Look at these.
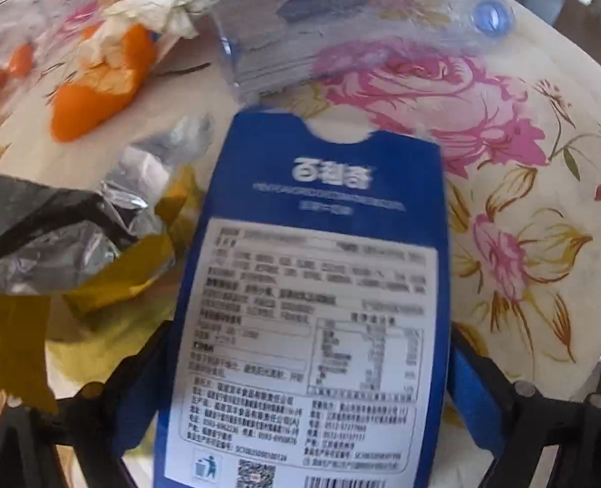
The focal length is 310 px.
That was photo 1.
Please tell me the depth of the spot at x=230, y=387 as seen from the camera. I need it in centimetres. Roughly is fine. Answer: approximately 8 cm
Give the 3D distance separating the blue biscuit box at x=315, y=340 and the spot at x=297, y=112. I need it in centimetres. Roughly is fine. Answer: approximately 12 cm
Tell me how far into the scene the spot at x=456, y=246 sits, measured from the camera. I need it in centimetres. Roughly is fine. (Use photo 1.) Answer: approximately 13 cm
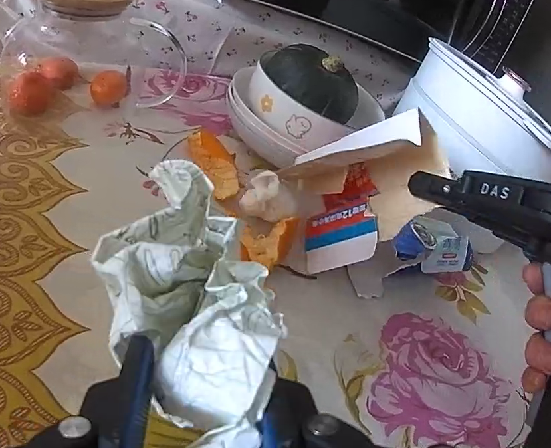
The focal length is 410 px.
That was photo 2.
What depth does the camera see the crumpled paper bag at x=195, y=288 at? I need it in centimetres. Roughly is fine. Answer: approximately 12 cm
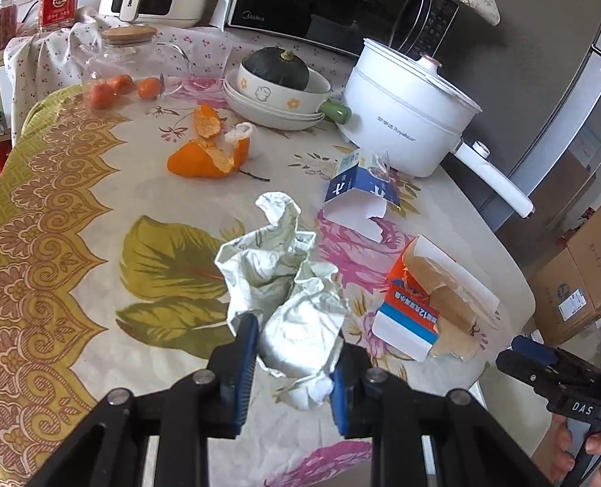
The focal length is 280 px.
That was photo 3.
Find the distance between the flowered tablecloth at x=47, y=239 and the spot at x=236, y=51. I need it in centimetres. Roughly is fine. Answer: approximately 46 cm
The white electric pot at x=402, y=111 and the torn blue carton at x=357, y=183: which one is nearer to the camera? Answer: the torn blue carton
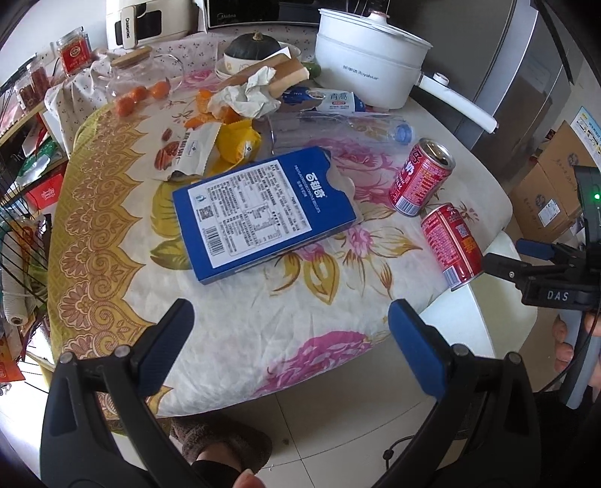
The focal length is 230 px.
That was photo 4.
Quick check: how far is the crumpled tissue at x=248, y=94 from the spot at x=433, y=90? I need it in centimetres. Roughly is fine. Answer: approximately 38 cm
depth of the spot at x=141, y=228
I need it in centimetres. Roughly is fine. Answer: approximately 22 cm
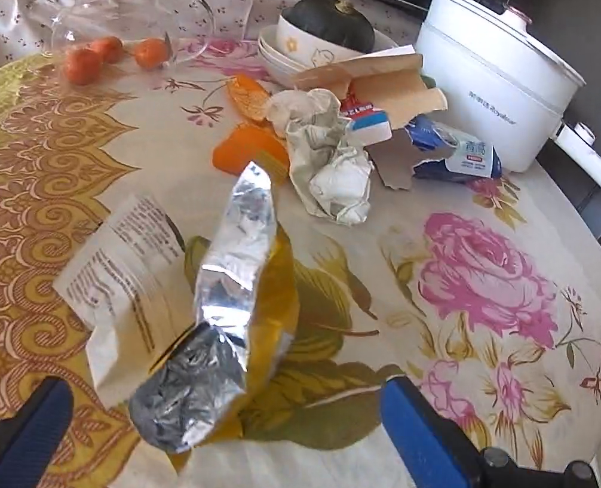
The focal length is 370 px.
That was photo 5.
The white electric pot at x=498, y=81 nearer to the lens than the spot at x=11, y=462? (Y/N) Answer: N
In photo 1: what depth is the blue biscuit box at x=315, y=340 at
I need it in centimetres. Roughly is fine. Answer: approximately 9 cm
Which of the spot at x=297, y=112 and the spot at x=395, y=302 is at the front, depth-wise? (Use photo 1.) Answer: the spot at x=395, y=302
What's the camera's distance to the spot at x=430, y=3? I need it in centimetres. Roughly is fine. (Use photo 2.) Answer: approximately 48 cm
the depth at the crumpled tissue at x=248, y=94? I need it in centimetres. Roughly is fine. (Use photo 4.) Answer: approximately 23 cm
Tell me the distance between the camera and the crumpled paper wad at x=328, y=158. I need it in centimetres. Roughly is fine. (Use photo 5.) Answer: approximately 24 cm
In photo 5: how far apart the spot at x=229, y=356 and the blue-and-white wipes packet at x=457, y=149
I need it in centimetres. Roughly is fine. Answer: approximately 29 cm
